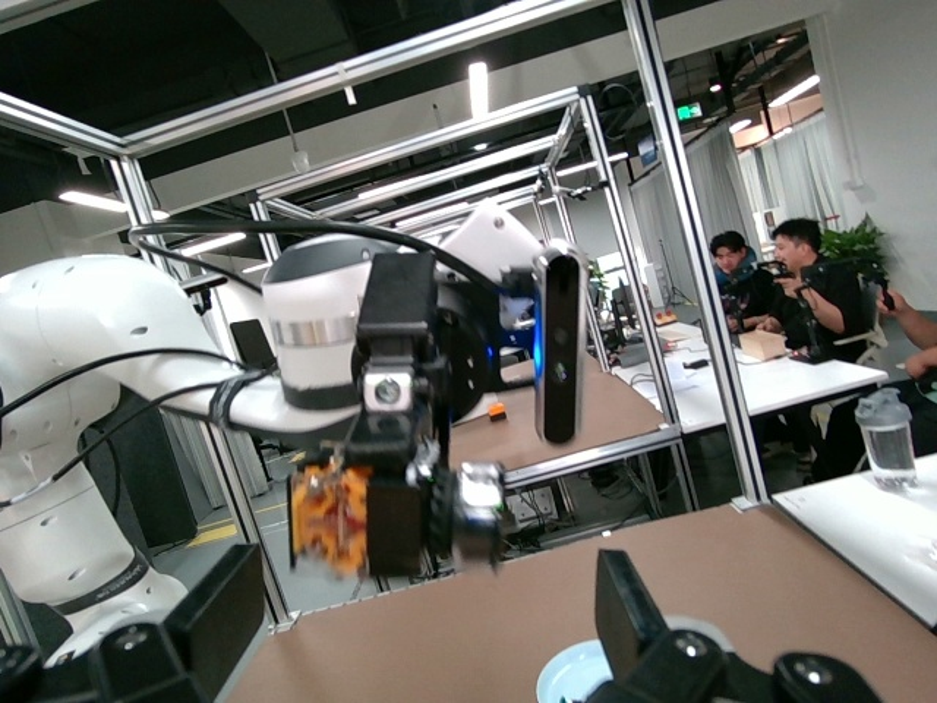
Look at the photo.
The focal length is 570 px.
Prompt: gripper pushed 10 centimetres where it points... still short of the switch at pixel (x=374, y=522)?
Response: nope

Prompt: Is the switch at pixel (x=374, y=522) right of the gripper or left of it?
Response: left

